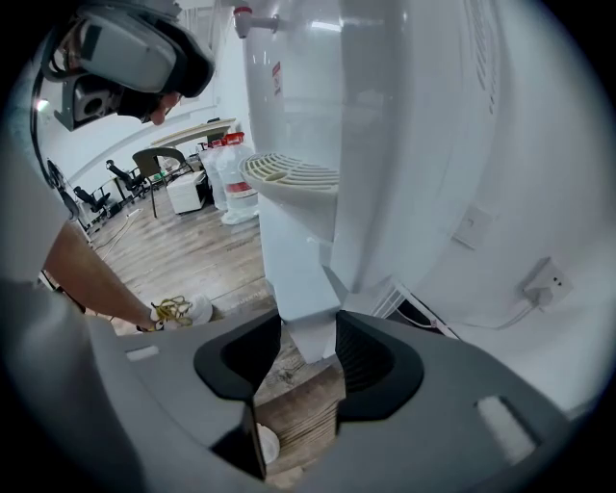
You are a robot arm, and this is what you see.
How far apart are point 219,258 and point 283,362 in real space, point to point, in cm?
54cm
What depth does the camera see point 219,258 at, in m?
0.65m
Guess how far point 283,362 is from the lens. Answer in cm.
33cm
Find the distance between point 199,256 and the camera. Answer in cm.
67cm
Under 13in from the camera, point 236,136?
nope
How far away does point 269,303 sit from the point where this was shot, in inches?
19in
